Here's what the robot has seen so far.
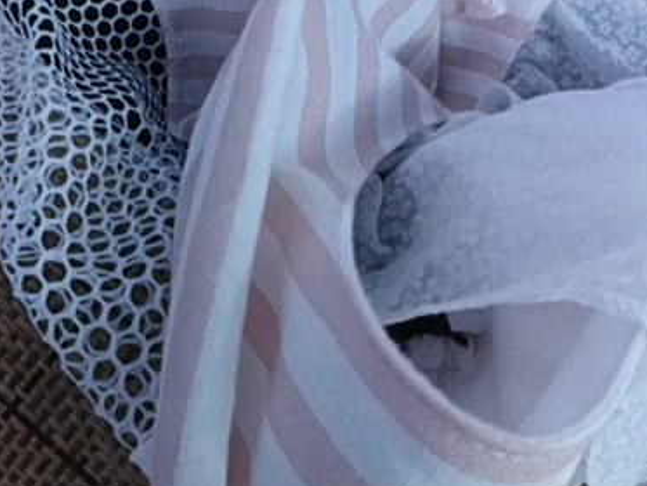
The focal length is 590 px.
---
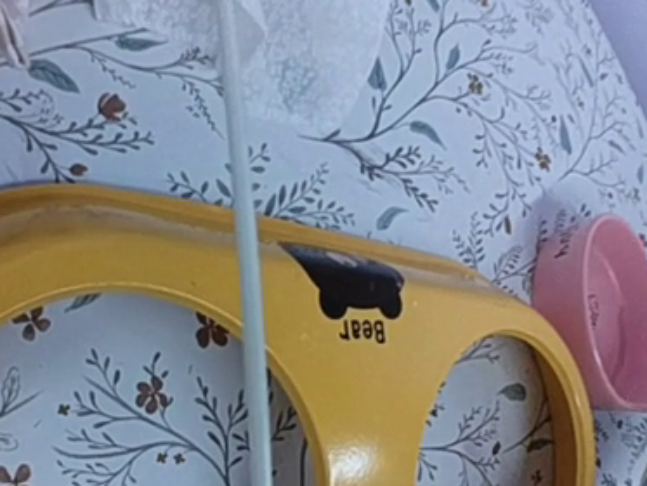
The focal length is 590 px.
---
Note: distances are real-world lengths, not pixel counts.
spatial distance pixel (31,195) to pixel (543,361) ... 26 cm
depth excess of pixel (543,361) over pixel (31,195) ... 11 cm
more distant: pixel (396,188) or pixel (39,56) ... pixel (396,188)
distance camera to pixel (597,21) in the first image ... 20 cm
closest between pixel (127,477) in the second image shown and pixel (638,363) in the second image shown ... pixel (127,477) in the second image shown
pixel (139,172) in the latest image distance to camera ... 22 cm
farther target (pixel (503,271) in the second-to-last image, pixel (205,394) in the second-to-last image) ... pixel (503,271) in the second-to-last image
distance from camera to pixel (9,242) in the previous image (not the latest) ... 12 cm
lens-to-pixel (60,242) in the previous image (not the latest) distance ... 12 cm
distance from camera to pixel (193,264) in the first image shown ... 10 cm
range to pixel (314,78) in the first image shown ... 14 cm
